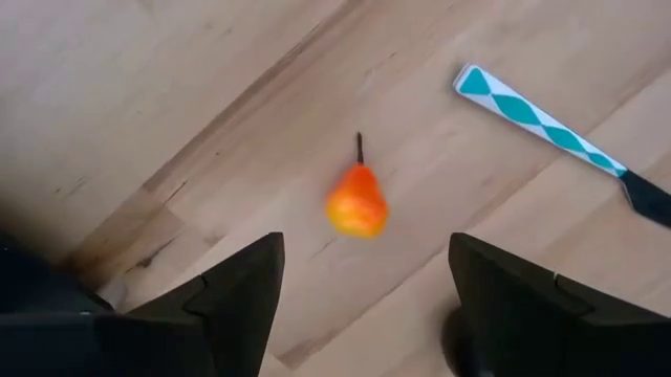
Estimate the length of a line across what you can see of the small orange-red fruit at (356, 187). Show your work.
Actual size ≈ 2.6 cm
Edge pixels: (326, 199), (377, 180)
Size in the image = √((377 - 326)² + (199 - 180)²) = 54 px
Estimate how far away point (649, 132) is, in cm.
19.7
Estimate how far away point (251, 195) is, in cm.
16.8
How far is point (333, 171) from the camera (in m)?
0.172
